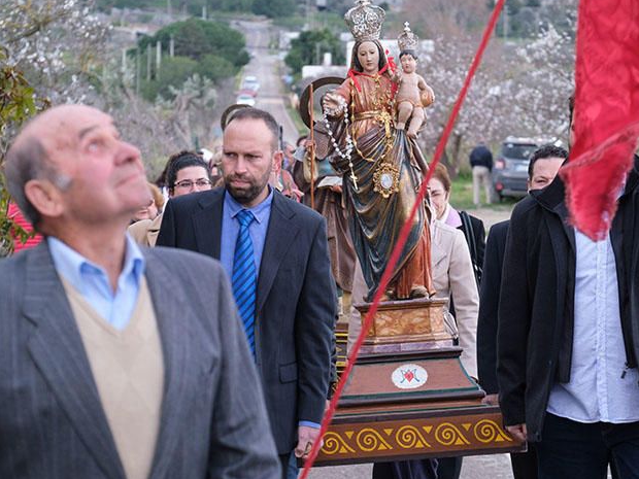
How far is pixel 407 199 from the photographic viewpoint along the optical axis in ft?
25.4

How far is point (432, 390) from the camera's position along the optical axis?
7296mm

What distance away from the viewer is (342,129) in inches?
308

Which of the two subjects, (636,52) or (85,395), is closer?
(85,395)

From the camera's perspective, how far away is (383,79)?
782 cm

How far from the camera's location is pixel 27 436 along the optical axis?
10.5 feet

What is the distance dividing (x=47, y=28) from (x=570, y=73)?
11.4m

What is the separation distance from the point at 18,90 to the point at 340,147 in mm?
2816

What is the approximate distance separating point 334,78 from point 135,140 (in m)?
29.8

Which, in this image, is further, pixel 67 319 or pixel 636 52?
pixel 636 52

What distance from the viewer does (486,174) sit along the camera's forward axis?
45.4 m

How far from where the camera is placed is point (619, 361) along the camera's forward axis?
5.65 m

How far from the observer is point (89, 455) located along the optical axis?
320 centimetres

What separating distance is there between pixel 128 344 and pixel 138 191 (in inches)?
12.8

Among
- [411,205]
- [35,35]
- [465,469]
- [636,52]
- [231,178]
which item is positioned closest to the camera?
[636,52]

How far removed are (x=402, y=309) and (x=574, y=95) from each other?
374cm

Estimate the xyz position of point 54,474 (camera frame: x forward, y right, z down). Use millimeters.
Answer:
(3202, -538, 476)

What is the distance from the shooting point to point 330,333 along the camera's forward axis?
601 cm

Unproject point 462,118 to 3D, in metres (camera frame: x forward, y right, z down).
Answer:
(56.07, 5.12, -4.33)

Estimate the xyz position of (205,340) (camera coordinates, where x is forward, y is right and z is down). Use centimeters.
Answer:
(338, -24, 22)

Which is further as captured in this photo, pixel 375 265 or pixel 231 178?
pixel 375 265

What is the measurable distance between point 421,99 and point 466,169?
53.4 metres

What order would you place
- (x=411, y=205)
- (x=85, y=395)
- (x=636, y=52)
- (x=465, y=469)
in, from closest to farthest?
(x=85, y=395)
(x=636, y=52)
(x=411, y=205)
(x=465, y=469)
